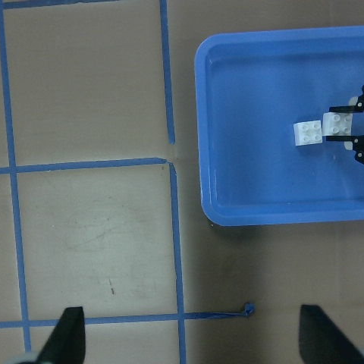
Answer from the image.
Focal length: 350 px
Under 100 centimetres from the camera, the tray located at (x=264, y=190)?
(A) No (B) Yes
B
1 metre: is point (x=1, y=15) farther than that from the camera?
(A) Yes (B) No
B
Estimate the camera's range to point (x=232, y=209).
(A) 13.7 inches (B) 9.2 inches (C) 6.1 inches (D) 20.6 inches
D
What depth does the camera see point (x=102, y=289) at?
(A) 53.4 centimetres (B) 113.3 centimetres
A
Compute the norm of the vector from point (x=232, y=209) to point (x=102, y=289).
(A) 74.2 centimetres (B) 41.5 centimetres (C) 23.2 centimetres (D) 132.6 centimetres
C
